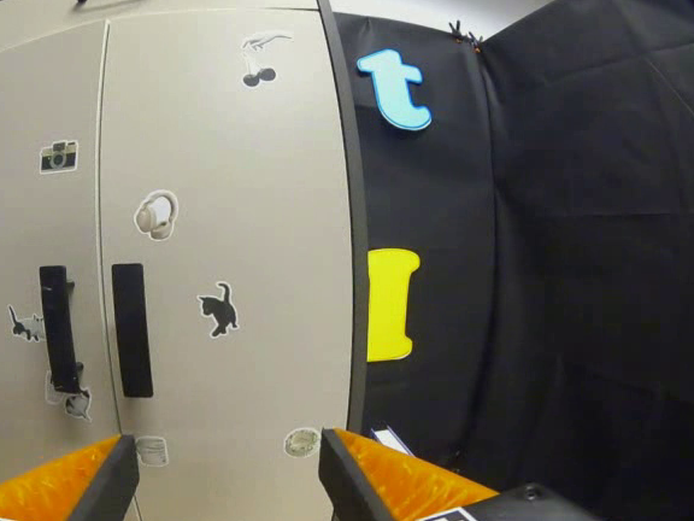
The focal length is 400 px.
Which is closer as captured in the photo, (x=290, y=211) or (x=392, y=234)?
(x=290, y=211)

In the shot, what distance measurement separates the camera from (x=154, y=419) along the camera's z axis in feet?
1.143

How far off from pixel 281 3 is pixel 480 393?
1.189 meters

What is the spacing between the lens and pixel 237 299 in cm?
37.4

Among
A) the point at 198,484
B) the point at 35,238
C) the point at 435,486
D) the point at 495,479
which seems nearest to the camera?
the point at 435,486

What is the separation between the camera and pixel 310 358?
1.315ft

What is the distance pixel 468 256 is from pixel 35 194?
1024mm

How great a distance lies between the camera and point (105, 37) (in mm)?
326

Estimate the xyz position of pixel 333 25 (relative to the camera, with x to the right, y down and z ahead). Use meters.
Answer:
(0.010, -0.332, 0.410)

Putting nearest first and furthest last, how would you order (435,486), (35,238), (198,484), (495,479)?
(435,486), (35,238), (198,484), (495,479)

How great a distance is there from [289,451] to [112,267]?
30.9 cm

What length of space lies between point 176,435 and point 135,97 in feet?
1.419

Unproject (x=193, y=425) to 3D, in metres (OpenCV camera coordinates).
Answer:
(-0.155, 0.207, 0.362)

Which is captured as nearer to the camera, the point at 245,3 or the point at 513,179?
the point at 245,3

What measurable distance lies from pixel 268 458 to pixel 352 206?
13.23 inches

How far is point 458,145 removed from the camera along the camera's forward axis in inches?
41.71

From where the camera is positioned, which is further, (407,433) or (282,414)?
(407,433)

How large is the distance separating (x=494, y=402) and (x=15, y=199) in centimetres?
123.1

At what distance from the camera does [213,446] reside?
14.55 inches

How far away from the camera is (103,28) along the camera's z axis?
1.068ft

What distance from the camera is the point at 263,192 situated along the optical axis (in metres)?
0.380

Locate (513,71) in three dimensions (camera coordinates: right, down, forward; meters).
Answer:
(0.559, -0.615, 0.967)

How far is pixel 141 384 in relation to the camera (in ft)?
1.116
